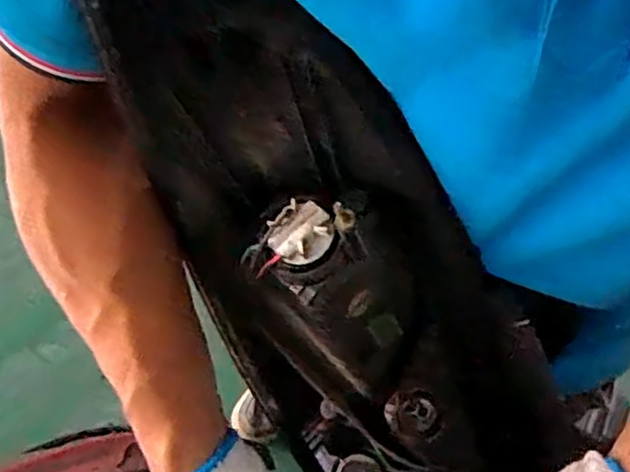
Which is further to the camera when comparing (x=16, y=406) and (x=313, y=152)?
(x=16, y=406)

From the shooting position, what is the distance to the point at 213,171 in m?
0.363

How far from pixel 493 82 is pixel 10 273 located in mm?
1600

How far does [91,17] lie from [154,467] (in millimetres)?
217

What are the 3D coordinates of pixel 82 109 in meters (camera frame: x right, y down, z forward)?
(-0.117, -0.064, 0.339)

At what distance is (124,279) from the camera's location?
0.351 metres

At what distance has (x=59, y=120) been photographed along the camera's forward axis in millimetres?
335

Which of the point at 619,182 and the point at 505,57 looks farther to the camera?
the point at 619,182

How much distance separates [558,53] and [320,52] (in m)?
0.111

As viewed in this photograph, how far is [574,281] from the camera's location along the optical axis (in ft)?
1.264

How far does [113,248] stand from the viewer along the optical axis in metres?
0.352

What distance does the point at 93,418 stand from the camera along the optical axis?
1433mm

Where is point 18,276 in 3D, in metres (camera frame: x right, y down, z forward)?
(-0.721, 0.099, 1.635)

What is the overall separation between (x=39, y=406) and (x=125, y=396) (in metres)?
1.132

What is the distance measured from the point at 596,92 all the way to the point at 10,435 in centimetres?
134.4

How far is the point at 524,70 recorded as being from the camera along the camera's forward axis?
0.236 m

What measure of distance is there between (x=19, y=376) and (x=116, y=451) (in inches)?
38.56

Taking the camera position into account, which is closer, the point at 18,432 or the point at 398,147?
the point at 398,147

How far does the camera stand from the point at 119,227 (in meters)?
0.351

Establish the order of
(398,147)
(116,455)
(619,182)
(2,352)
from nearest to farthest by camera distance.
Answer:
(619,182) < (398,147) < (116,455) < (2,352)

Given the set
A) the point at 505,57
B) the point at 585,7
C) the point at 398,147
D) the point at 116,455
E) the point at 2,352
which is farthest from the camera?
the point at 2,352

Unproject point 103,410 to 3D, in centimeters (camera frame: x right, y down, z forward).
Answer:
(-45.3, 37.4, 144.1)

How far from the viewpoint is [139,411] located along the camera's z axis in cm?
34.4
